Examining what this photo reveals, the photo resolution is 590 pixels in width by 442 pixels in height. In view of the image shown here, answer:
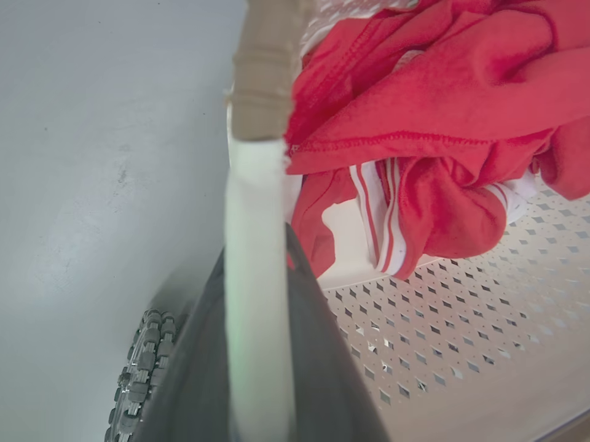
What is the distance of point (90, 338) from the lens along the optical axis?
0.470 meters

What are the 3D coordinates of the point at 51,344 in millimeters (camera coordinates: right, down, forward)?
(-393, 201, 450)

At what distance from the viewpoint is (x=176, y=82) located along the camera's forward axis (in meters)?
0.385

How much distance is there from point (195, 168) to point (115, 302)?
0.256 meters

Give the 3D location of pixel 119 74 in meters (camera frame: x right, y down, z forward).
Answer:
(-0.225, -0.189, 0.360)

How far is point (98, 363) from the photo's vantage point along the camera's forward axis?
0.490m

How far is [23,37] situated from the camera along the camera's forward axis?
0.311m

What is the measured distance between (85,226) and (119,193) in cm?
6.9

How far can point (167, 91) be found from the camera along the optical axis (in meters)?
0.386

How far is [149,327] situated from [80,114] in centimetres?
33.0

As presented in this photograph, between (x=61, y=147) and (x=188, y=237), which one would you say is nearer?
(x=61, y=147)

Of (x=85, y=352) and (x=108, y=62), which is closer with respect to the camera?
(x=108, y=62)

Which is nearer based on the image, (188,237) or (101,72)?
(101,72)

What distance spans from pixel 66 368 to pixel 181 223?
0.322m

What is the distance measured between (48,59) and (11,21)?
0.054 m

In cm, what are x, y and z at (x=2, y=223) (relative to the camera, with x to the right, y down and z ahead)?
(-40.0, 0.4, 36.9)

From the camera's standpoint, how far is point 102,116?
0.369m

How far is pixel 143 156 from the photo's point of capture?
16.01 inches

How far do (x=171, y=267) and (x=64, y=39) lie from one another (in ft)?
1.122

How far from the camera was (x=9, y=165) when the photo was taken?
0.350m

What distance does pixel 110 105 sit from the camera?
0.368 metres
